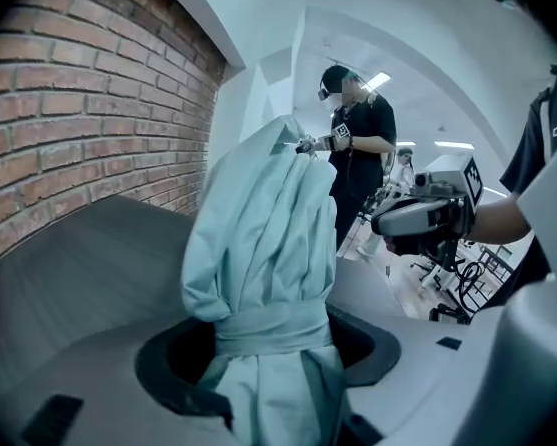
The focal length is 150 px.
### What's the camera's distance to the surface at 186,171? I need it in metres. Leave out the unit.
0.705

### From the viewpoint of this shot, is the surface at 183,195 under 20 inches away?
no

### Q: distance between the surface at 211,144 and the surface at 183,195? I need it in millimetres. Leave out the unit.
369

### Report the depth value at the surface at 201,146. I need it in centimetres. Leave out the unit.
77.1

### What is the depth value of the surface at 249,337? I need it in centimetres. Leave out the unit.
5.9

